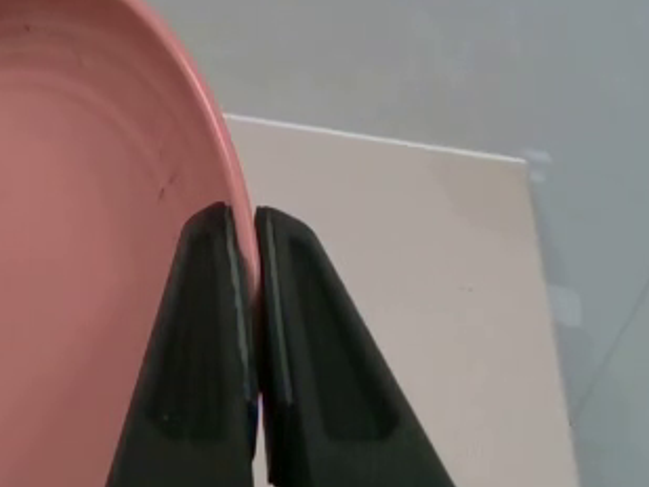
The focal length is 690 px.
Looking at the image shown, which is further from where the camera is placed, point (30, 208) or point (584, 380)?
point (584, 380)

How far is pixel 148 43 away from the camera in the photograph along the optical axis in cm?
14.5

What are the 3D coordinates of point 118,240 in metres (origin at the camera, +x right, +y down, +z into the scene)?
(-0.049, -0.001, 0.158)

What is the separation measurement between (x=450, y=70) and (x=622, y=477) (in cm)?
61.3

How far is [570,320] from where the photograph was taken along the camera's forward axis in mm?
830

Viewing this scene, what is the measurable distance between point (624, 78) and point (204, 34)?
1.279 feet

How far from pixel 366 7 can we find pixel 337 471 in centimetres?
62.3

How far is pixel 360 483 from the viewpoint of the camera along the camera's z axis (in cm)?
7.9

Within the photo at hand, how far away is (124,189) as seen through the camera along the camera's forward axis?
15.8 centimetres

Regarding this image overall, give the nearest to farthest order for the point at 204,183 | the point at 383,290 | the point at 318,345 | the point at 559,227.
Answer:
the point at 318,345, the point at 204,183, the point at 383,290, the point at 559,227

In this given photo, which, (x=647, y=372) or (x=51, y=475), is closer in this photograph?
(x=51, y=475)

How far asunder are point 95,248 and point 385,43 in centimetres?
55.6

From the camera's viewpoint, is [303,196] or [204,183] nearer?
[204,183]

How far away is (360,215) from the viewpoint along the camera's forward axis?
627 millimetres

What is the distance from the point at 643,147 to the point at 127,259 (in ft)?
2.15

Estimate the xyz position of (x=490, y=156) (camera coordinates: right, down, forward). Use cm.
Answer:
(16.1, -8.8, 72.8)

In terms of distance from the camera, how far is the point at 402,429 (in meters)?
0.09

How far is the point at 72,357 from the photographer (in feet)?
0.52

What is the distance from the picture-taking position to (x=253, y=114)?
0.73 meters

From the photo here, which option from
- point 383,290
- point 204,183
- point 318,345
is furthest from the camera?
point 383,290

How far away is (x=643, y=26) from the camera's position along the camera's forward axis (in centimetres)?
64.1

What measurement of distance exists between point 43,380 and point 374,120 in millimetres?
591

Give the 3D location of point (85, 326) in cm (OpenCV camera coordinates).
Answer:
(-5.8, 2.0, 15.8)
